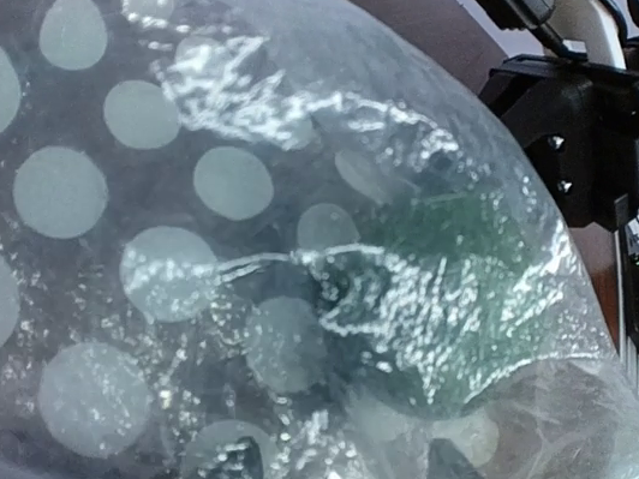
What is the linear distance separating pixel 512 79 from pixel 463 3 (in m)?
0.391

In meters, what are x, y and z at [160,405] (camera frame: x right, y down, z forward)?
(-0.036, 0.037, 0.081)

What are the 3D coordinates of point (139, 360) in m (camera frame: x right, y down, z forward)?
(-0.041, 0.027, 0.083)

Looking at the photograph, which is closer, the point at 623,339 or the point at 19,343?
the point at 19,343

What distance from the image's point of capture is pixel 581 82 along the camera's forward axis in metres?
0.130

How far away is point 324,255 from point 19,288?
0.079 m

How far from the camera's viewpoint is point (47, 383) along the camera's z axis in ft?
0.227

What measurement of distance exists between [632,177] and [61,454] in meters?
0.203

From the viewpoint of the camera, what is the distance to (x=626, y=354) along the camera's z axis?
0.917ft

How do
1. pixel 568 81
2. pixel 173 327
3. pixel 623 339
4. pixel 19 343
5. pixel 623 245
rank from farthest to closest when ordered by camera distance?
1. pixel 623 245
2. pixel 623 339
3. pixel 568 81
4. pixel 173 327
5. pixel 19 343

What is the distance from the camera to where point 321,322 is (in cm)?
10.8

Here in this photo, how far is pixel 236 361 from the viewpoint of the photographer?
0.096 m

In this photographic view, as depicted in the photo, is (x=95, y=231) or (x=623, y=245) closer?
(x=95, y=231)

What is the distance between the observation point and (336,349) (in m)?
0.106

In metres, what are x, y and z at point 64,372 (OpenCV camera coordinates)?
(-0.055, 0.028, 0.072)

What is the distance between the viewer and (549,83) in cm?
13.8

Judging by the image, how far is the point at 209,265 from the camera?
0.100 metres

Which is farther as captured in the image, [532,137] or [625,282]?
[625,282]

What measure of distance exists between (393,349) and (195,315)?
5.2 cm

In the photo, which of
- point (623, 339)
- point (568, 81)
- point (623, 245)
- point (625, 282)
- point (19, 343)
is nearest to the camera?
point (19, 343)

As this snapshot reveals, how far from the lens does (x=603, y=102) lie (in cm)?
12.9
